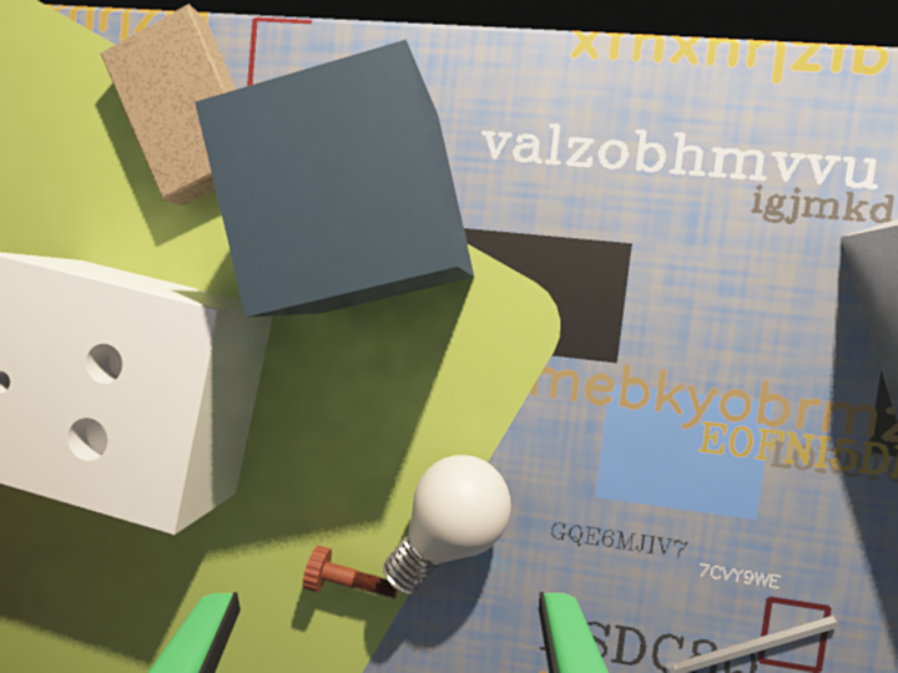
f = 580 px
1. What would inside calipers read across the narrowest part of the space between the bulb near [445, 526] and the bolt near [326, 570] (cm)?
0.6 centimeters
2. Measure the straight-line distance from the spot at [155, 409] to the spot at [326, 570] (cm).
7.7 centimeters
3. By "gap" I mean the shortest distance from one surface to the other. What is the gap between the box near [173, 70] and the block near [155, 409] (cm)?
2.7 centimeters
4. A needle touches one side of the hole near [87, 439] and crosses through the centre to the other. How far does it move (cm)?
1.3 centimeters
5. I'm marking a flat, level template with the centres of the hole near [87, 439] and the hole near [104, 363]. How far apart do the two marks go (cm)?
2.3 centimeters
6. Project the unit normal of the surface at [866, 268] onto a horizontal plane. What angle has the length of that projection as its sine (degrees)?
90°
